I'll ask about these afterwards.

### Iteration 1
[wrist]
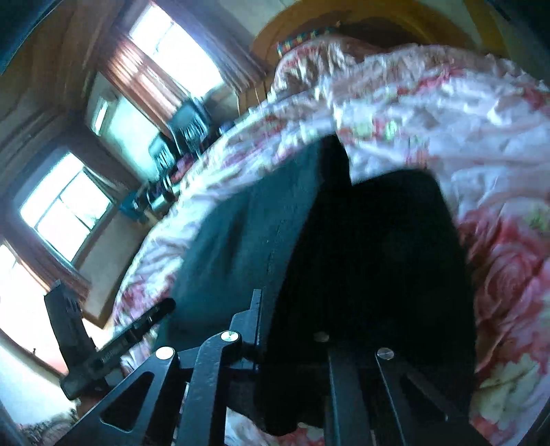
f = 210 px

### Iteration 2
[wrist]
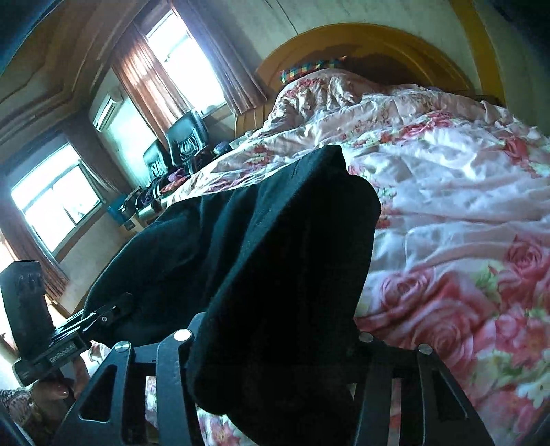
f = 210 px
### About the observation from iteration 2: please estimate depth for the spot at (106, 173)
2.62m

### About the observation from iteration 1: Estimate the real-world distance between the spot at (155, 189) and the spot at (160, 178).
0.16m

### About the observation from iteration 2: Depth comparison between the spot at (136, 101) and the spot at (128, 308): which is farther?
the spot at (136, 101)

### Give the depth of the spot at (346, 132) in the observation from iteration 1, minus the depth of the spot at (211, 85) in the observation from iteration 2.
-1.29m

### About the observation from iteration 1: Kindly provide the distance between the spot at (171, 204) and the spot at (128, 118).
1.56m

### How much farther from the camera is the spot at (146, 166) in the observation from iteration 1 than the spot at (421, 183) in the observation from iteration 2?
2.46m

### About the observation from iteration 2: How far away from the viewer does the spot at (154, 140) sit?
2.16m

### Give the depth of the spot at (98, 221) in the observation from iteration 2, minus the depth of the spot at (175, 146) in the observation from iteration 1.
0.40m

